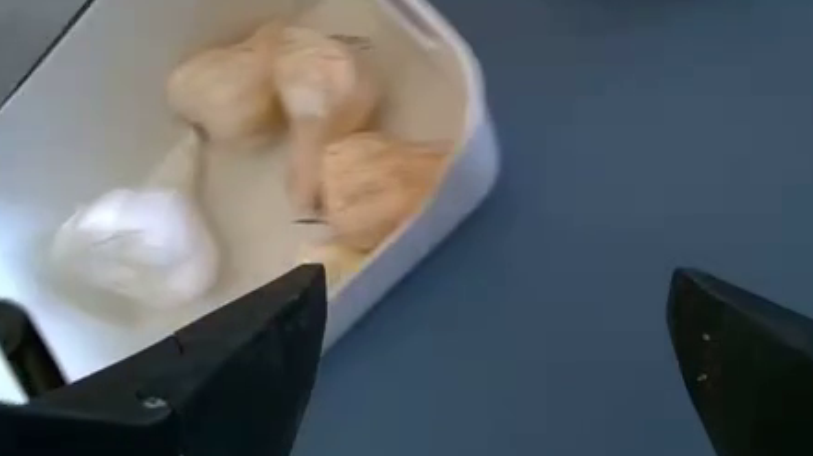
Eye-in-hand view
1. Does the whitish garlic bulb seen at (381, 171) fall outside a 2 centimeters band around the gripper's pointing axis? (Note: this means strictly more than that distance away.)
Reply YES or NO.
YES
2. If the gripper moves 30 centimeters straight forward, do its fingertips undershoot the position level with the whitish garlic bulb? Reply YES or NO.
NO
